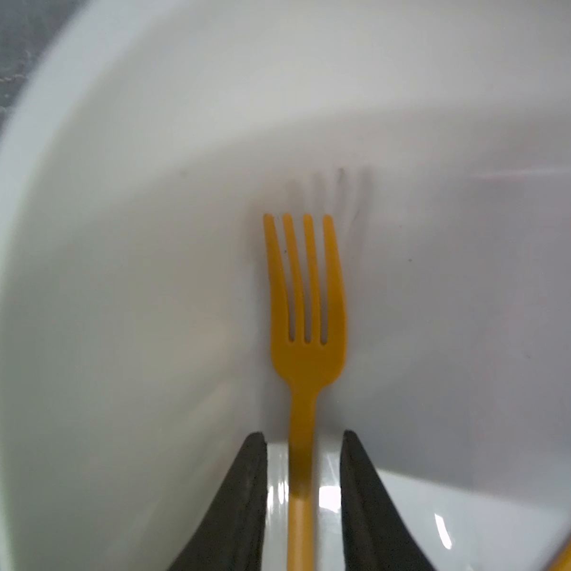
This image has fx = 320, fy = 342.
1. Camera distance of the fork?
(1) 5.8 cm (2) 9.5 cm (3) 15.4 cm (4) 25.0 cm
(2)
2. Lateral shift needed to align the end effector with the fork?
right 0.3 cm
3. In the camera's picture, would you move the gripper up or down to point at the fork?
(1) up (2) down
(1)
